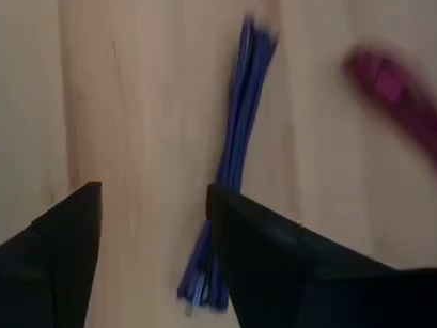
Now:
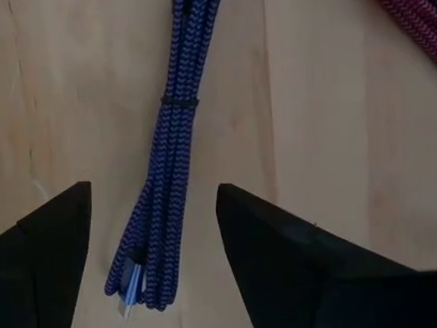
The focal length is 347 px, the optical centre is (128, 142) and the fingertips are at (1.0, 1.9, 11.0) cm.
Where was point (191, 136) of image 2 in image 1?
[245, 182]
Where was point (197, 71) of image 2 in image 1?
[247, 133]
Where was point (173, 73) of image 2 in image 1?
[231, 134]
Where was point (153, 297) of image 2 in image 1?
[214, 303]
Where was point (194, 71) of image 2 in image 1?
[245, 133]
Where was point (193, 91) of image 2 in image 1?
[244, 147]
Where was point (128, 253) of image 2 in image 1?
[194, 267]
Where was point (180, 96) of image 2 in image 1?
[235, 150]
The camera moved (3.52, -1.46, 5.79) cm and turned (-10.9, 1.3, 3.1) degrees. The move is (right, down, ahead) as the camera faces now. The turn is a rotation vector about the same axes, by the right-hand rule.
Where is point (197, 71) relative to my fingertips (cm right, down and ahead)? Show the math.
In image 1: (247, 133)
Lens distortion: small
Without the rotation = (247, 133) rotated by (10.9, -1.3, -3.1) degrees = (239, 60)
Disparity in x = 239 − 197 = 42 px
Pixels from centre = 239 − 128 = 111 px
Depth = (focal length × move right − pixels from centre × move ahead) / disparity = (347 × 3.52 − 111 × 5.79) / 42 = (1221.44 − 642.69) / 42 = 578.75 / 42 = 13.8 cm
Right of the camera = (x − centre x) × depth / focal length = (197 − 128) × 13.8 / 347 = 2.7 cm
Down from the camera = (y − centre y) × depth / focal length = (71 − 142) × 13.8 / 347 = -2.8 cm
From the fingertips = (right, down, depth) − fingertips = (2.7, -2.8, 13.8) − (1.0, 1.9, 11.0) = (1.7, -4.7, 2.8) cm
Would the fingertips close on that exact spot? no
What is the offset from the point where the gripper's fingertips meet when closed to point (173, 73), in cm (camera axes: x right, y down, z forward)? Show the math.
In image 1: (231, 134)
Lens distortion: small
Without the rotation = (231, 134) rotated by (10.9, -1.3, -3.1) degrees = (222, 62)
Disparity in x = 222 − 173 = 49 px
Pixels from centre = 222 − 128 = 94 px
Depth = (focal length × move right − pixels from centre × move ahead) / disparity = (347 × 3.52 − 94 × 5.79) / 49 = (1221.44 − 544.26) / 49 = 677.18 / 49 = 13.8 cm
Right of the camera = (x − centre x) × depth / focal length = (173 − 128) × 13.8 / 347 = 1.8 cm
Down from the camera = (y − centre y) × depth / focal length = (73 − 142) × 13.8 / 347 = -2.7 cm
From the fingertips = (right, down, depth) − fingertips = (1.8, -2.7, 13.8) − (1.0, 1.9, 11.0) = (0.8, -4.6, 2.8) cm
Would the fingertips close on that exact spot? no
